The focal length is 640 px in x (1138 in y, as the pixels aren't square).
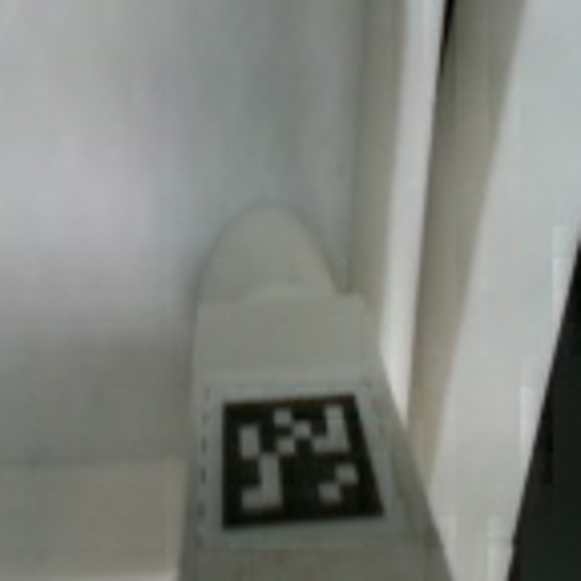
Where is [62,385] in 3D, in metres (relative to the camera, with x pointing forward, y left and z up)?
(0.144, 0.052, -0.012)

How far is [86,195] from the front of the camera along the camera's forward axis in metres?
0.136

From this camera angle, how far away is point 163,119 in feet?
0.442

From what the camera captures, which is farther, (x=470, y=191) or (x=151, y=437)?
(x=151, y=437)

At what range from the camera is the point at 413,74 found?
115mm

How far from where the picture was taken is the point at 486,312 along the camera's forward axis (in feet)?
0.412

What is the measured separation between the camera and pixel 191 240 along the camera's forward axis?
0.141 meters

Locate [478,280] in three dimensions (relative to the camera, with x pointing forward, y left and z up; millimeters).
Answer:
(125, -36, 1)

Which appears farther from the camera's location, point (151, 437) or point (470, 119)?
point (151, 437)

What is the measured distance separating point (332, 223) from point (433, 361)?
0.029m

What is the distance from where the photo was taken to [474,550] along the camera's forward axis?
0.447ft

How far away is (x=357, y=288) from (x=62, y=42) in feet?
0.224

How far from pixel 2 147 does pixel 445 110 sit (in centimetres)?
9.2

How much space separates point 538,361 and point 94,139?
0.094 m

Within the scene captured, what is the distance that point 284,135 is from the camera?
0.139 metres

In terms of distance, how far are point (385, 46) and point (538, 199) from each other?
1.30 inches

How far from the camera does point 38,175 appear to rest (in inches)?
5.26

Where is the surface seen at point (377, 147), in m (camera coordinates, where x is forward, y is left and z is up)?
(0.130, -0.018, 0.016)

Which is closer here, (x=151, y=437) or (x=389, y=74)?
(x=389, y=74)

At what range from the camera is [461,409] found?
0.129 metres
